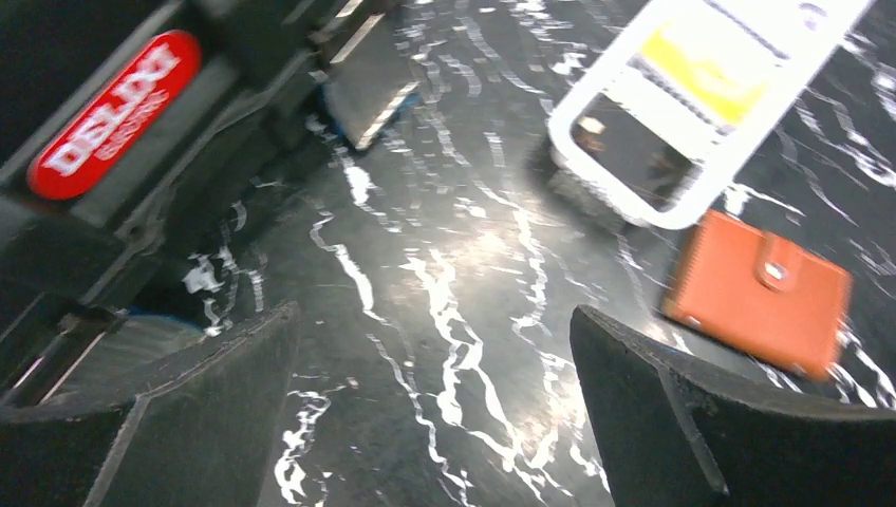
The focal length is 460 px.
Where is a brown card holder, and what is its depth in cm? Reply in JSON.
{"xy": [760, 295], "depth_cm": 29.6}
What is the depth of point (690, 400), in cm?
7.9
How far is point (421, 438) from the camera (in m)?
0.286
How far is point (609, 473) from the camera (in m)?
0.117
